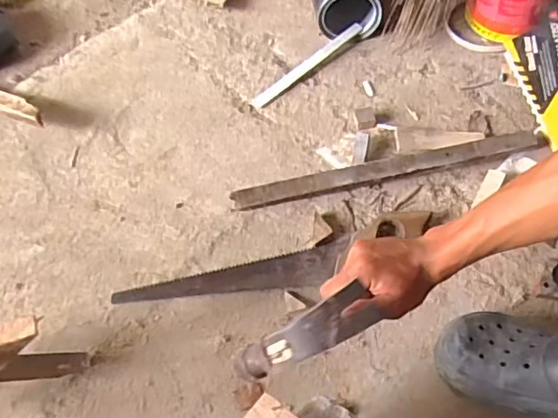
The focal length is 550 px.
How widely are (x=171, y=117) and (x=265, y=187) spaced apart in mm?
215

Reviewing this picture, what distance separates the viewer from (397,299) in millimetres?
485

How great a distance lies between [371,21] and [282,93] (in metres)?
0.196

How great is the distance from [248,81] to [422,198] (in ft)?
1.162

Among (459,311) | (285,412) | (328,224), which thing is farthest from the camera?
(328,224)

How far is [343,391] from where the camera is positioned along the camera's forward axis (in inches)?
26.16

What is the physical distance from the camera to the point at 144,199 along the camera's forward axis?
2.761 ft

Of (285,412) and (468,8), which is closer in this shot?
(285,412)

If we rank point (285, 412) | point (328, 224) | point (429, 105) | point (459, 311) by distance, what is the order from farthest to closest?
point (429, 105)
point (328, 224)
point (459, 311)
point (285, 412)

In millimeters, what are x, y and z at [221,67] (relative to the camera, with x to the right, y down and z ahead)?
(-85, -236, 962)

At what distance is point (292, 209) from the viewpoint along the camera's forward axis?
0.805 metres

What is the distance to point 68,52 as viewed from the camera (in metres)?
1.036

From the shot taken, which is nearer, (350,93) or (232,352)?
(232,352)

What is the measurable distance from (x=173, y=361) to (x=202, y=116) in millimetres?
386

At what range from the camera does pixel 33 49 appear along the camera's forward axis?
1056 millimetres

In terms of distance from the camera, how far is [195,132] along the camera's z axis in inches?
35.06

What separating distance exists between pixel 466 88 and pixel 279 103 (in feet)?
1.028

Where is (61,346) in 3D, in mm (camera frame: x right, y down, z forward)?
(-263, 175, 743)

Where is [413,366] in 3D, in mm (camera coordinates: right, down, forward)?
(173, 201, 670)

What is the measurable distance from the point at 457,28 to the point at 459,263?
2.070 ft

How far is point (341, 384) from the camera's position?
668 millimetres

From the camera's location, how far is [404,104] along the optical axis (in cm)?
88.5
